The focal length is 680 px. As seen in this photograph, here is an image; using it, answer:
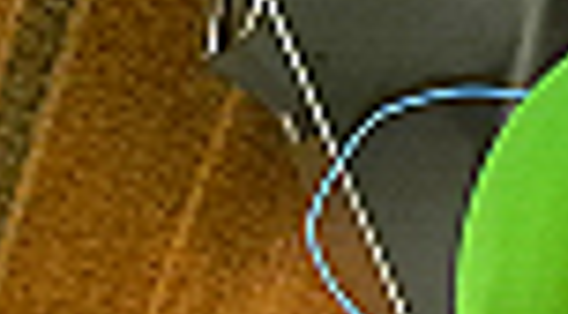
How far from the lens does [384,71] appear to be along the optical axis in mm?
469

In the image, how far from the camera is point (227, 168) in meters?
0.826

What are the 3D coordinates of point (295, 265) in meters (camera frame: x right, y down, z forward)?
(0.018, 0.138, 0.901)

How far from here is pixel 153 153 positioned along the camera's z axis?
80.5 centimetres

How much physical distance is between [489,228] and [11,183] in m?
0.743

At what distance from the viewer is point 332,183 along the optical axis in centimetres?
49.1

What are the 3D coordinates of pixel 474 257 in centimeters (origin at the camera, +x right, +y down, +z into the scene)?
(4.0, 2.1, 13.9)

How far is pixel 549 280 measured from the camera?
0.105 meters

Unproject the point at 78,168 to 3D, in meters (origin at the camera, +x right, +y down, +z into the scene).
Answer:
(-0.224, 0.010, 0.801)

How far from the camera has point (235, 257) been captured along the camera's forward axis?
2.887ft

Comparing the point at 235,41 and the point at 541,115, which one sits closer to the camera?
the point at 541,115

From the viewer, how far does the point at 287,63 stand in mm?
458

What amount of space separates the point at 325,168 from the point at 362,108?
2.03 inches

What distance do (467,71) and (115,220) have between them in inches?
19.68

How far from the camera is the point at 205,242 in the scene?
2.836ft

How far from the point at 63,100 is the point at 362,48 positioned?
0.418 meters

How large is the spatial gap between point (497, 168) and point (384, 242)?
13.88 inches

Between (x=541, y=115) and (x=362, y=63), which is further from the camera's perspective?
(x=362, y=63)

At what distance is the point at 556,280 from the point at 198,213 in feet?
2.487

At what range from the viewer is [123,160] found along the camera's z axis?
804 mm
